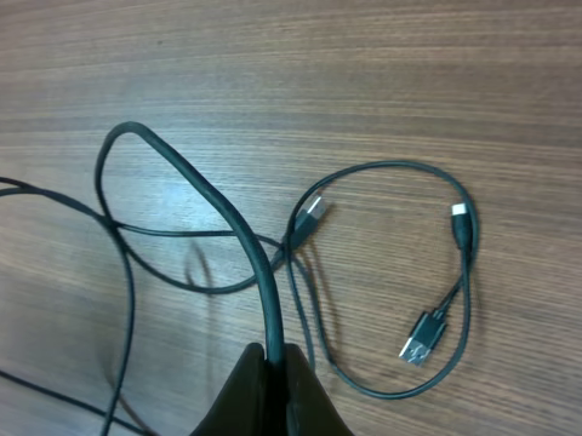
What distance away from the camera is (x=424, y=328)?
22.5cm

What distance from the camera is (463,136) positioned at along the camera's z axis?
0.813ft

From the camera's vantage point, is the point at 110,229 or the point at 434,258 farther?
the point at 110,229

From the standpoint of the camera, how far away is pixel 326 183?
26.7 cm

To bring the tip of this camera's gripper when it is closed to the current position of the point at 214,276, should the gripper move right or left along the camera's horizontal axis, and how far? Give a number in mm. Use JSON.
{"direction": "left", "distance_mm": 51}

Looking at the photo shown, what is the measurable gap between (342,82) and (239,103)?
80mm

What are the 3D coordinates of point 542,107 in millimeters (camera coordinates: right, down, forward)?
(150, -66, 238)

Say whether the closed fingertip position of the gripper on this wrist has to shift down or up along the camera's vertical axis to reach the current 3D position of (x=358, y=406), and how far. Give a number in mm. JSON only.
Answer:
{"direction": "down", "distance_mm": 76}

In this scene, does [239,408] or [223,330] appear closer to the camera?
[239,408]

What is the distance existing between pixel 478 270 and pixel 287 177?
13.3cm

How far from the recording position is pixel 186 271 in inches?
11.17

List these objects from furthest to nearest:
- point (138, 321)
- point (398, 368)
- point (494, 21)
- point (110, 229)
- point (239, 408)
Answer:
point (110, 229), point (138, 321), point (494, 21), point (398, 368), point (239, 408)

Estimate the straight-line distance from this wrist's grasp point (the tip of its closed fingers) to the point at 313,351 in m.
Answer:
0.159

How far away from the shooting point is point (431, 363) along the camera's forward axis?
0.740 feet

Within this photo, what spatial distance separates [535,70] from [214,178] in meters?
0.222

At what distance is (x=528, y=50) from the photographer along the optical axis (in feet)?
0.812

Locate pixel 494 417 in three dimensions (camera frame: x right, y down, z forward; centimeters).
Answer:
(10.7, 10.6, 21.1)

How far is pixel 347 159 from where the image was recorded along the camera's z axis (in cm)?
26.6

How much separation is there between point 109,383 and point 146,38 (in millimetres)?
292

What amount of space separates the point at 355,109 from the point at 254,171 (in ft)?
0.274

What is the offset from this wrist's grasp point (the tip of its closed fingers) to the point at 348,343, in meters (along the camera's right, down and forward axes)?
(0.039, 0.042, 0.146)

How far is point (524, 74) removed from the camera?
245 mm

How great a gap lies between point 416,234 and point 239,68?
0.186 m

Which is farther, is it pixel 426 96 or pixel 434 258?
pixel 426 96

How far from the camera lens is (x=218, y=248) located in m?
0.280

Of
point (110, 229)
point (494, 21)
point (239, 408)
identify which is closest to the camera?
point (239, 408)

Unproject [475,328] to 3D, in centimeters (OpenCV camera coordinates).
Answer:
(10.3, 6.2, 22.3)
